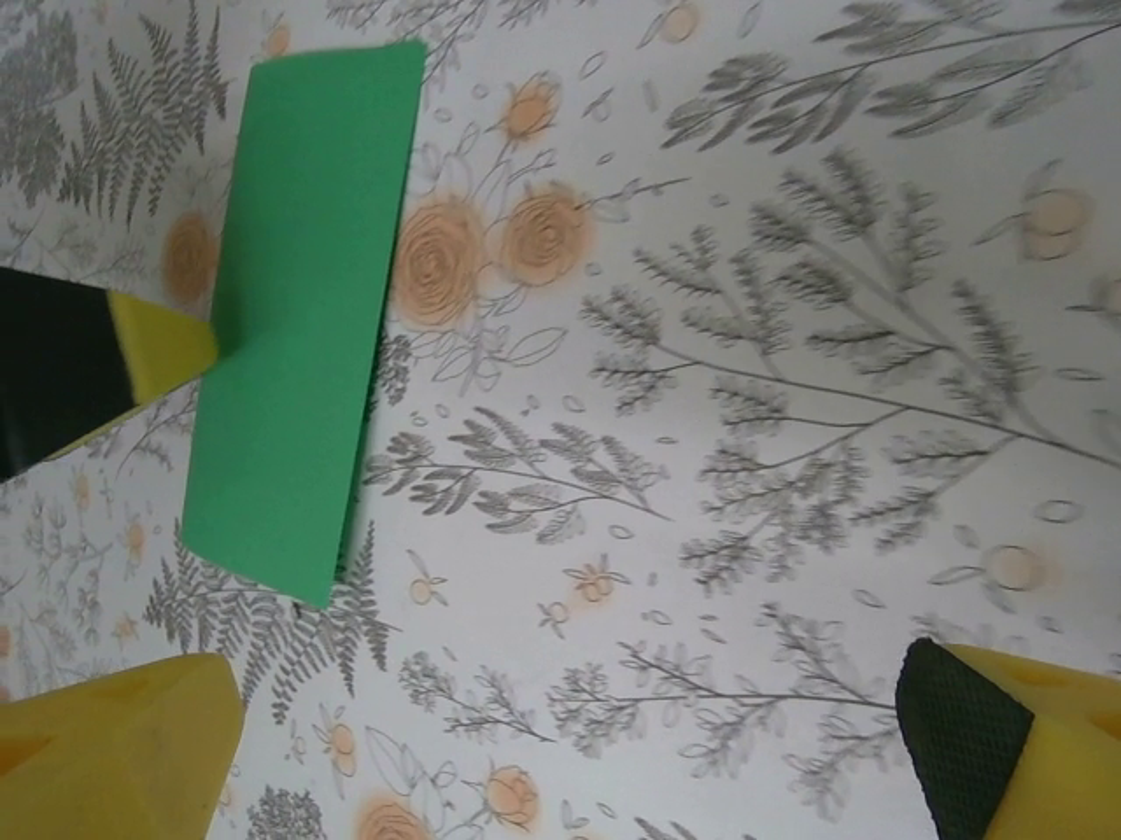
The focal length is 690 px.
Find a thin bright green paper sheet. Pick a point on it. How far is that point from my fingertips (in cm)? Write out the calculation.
Where the fingertips would meet: at (574, 679), depth ≈ 9.3 cm
Thin bright green paper sheet: at (324, 140), depth ≈ 24.5 cm
Ahead = object depth - fingertip depth = 24.5 - 9.3 = 15.2 cm
Right of the fingertips ≈ -8.8 cm
Down from the fingertips ≈ -13.6 cm
Total distance = sqrt(ahead^2 + right^2 + down^2) = sqrt(15.2^2 + (-8.8)^2 + (-13.6)^2) = 22.2 cm
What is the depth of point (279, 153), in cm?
25.9
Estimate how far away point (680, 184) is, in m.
0.172
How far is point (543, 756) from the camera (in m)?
0.191
